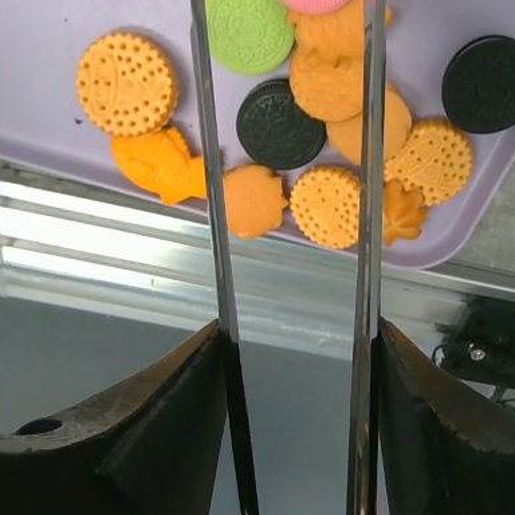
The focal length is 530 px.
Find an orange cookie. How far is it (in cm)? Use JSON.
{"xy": [126, 77], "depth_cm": 24.8}
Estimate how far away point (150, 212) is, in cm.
31.3
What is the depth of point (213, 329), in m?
0.136
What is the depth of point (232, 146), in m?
0.282
